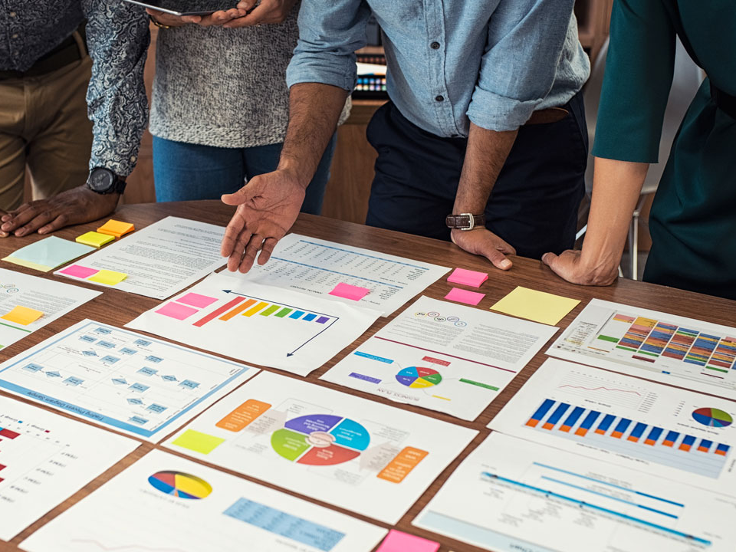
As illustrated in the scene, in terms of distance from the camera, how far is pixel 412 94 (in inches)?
63.9

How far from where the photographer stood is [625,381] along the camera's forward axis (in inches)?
42.4

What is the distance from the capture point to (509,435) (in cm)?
96

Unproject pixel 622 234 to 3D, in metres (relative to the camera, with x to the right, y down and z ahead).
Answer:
(0.39, -0.06, 1.33)

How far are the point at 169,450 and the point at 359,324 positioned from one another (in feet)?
1.23

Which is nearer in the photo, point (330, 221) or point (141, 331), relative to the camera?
point (141, 331)

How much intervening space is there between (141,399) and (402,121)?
0.89 meters

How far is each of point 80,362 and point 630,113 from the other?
0.84 meters

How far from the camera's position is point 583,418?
3.25 ft

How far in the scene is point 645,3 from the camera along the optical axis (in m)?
1.21

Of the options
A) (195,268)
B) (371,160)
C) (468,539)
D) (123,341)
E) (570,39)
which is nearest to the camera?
(468,539)

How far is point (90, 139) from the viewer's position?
2.01m

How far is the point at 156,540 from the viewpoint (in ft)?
2.57

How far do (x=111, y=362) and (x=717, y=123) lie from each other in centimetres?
95

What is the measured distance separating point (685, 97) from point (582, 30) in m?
0.71

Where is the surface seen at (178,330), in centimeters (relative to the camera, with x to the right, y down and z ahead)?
(-26, 7, 119)

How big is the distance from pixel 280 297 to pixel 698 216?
2.17 ft

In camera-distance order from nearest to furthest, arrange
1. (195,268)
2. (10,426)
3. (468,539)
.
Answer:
(468,539)
(10,426)
(195,268)

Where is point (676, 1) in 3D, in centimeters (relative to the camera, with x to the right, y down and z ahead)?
(42, -38, 121)

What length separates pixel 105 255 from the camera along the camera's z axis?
56.7 inches

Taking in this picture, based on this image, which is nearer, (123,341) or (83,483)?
(83,483)

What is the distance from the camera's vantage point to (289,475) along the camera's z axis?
88cm

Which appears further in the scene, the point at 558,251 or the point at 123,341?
the point at 558,251
